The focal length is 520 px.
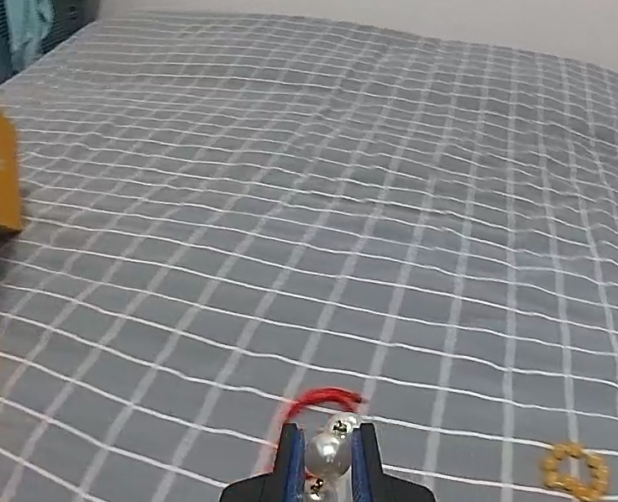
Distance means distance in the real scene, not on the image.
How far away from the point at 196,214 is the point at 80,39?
846mm

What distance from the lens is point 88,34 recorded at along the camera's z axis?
1.099 m

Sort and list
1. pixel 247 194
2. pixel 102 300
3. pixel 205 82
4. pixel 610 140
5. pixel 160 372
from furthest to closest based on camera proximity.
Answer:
pixel 205 82, pixel 610 140, pixel 247 194, pixel 102 300, pixel 160 372

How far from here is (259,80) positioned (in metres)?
0.884

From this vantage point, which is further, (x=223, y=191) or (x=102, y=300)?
(x=223, y=191)

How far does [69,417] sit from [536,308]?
1.285 ft

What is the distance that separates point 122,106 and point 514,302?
69.4cm

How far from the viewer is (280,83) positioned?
869 millimetres

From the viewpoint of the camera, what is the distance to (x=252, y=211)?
545 mm

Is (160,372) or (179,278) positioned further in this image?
(179,278)

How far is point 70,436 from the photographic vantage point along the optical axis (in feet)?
0.976

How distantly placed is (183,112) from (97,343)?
20.10 inches

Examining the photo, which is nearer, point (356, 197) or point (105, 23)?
point (356, 197)

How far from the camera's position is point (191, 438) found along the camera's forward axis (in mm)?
305

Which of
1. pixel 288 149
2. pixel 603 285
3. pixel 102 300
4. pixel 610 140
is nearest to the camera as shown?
pixel 102 300

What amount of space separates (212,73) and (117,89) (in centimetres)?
18.2

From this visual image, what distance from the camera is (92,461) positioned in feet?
0.934

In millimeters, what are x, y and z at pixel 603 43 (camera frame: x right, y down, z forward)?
(613, -464, 913)

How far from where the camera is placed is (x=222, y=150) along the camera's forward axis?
67.7 centimetres

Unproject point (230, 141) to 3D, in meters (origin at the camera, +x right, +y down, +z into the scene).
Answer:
(-0.108, -0.152, 0.699)

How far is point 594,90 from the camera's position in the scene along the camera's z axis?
854mm

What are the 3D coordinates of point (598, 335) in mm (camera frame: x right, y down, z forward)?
(256, 69, 403)

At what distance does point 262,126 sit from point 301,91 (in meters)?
0.152
